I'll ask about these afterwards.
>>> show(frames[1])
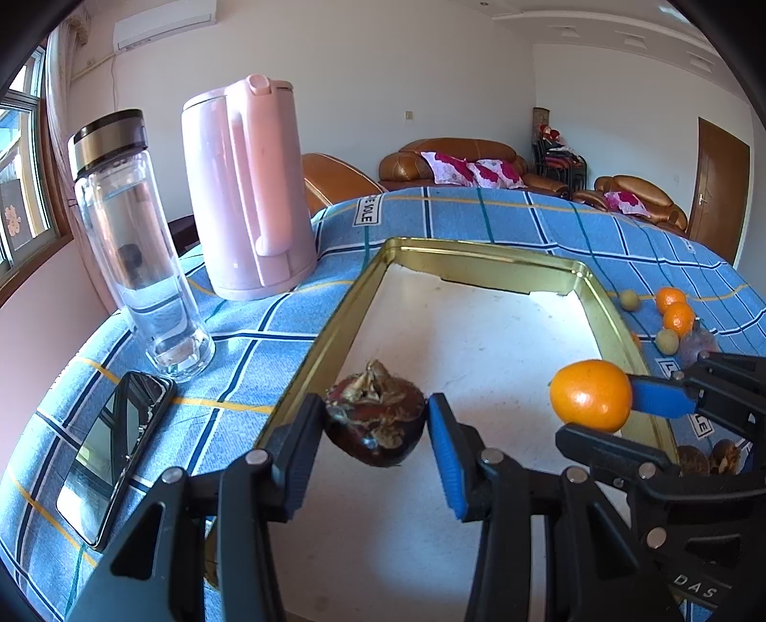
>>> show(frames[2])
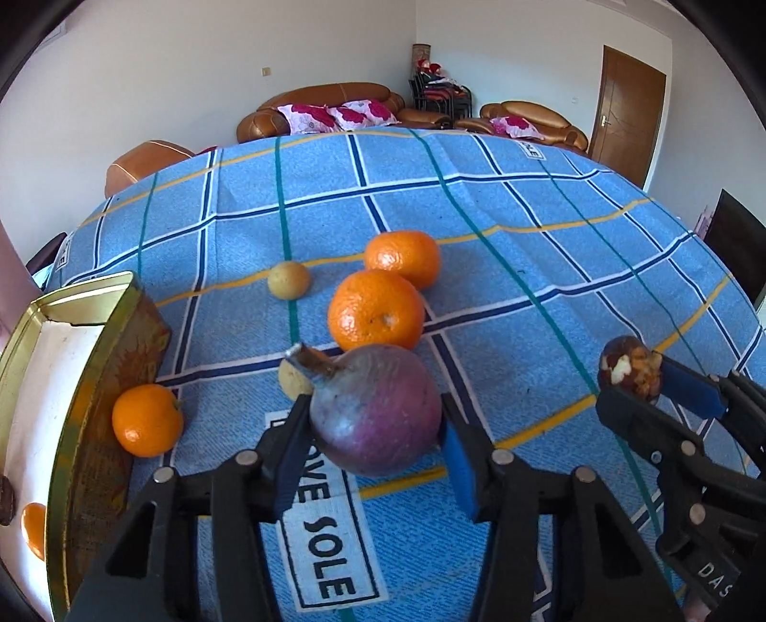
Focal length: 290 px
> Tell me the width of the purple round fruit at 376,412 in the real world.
0.045 m
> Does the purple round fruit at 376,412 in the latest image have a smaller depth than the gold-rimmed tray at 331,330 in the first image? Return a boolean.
true
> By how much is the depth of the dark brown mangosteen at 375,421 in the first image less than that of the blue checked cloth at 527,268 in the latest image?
0.092 m
